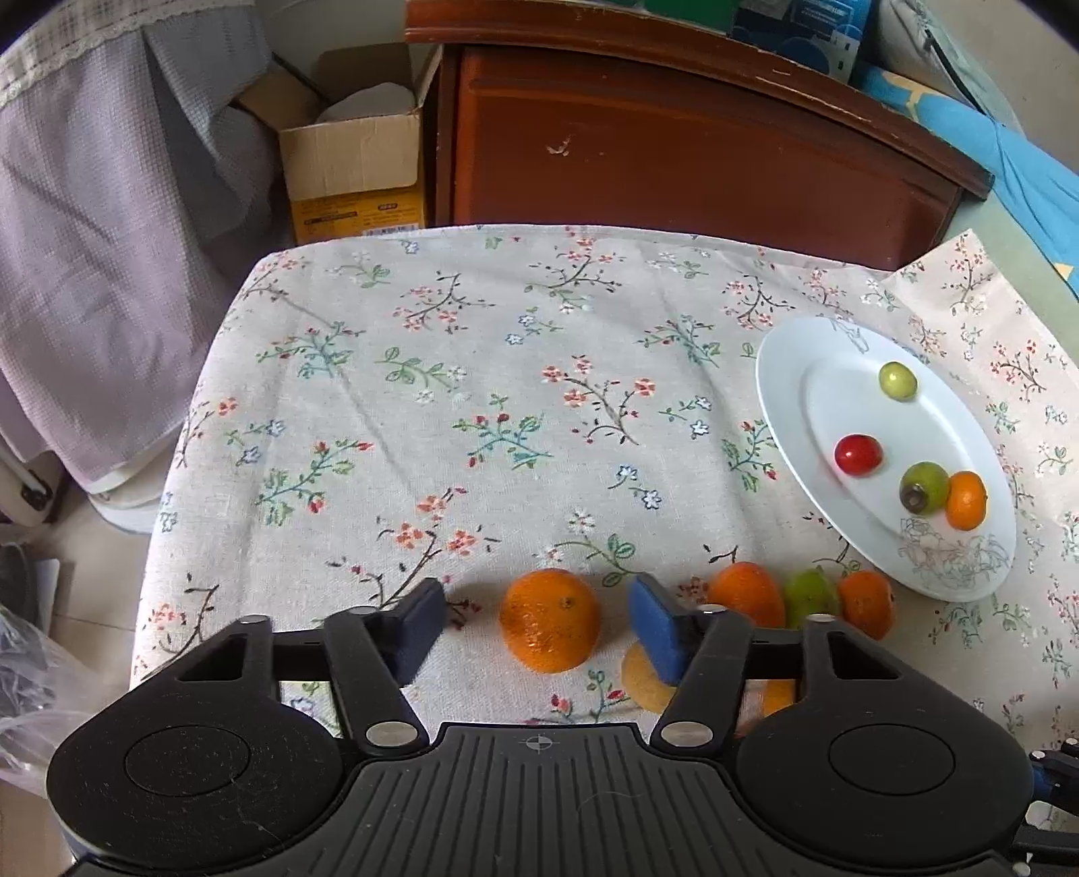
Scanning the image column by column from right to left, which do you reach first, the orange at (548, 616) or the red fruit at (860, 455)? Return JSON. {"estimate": "the red fruit"}
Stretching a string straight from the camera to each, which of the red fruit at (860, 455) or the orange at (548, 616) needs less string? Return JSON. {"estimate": "the orange"}
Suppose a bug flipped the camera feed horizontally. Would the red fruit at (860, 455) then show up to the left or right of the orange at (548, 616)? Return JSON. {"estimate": "left"}
